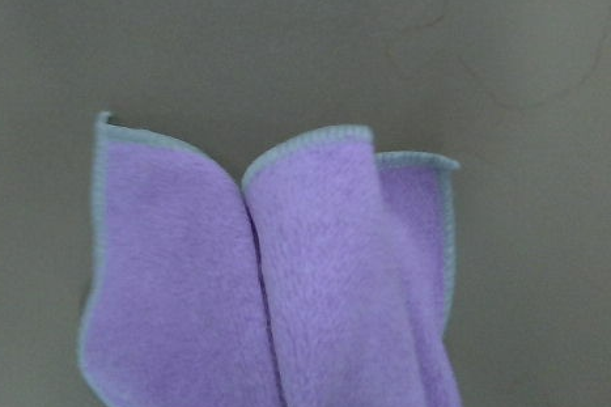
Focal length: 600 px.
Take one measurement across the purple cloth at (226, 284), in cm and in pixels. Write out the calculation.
True size ~ 13.0 cm
Opposite edges: (94, 284), (450, 284)
Apparent size = 450 - 94 = 356 px
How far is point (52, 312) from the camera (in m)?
0.226
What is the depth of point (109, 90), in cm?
21.5
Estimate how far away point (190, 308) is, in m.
0.190
